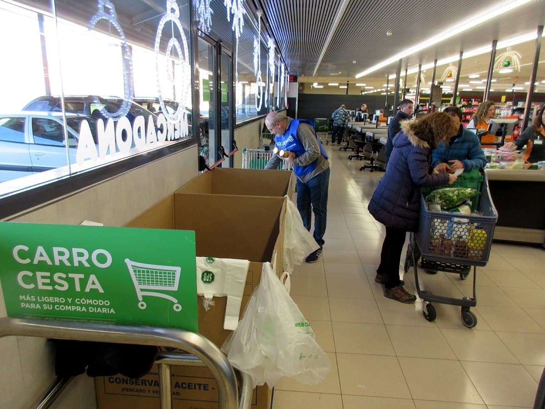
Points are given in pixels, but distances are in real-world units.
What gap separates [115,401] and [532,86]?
847 cm

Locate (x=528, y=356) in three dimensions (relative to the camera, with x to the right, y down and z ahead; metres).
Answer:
(1.72, 1.02, 2.47)

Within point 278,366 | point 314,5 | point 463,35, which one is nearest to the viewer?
point 278,366

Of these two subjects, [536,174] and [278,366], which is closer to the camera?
[278,366]

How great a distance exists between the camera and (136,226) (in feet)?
6.02

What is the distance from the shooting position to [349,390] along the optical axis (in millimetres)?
2129

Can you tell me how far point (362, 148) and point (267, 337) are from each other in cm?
1236

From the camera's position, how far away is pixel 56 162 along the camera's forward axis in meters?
1.40

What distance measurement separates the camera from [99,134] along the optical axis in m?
1.62

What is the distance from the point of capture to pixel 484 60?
42.8 feet

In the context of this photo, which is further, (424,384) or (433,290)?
(433,290)

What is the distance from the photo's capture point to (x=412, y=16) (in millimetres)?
6867

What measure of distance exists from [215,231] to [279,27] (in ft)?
24.6

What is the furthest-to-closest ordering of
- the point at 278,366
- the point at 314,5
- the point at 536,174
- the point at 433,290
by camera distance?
the point at 314,5 → the point at 536,174 → the point at 433,290 → the point at 278,366

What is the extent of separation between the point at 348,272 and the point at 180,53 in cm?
246

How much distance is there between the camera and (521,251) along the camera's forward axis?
4.28 m

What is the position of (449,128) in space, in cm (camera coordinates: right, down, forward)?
(127, -55, 264)

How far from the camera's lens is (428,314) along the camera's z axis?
9.31 ft

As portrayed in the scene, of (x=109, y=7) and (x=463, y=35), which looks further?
(x=463, y=35)

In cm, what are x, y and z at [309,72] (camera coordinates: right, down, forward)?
(206, -723, 2023)

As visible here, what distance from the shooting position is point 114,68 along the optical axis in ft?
5.83

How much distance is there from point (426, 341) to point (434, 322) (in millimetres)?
288

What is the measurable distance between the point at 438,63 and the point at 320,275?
12064 millimetres
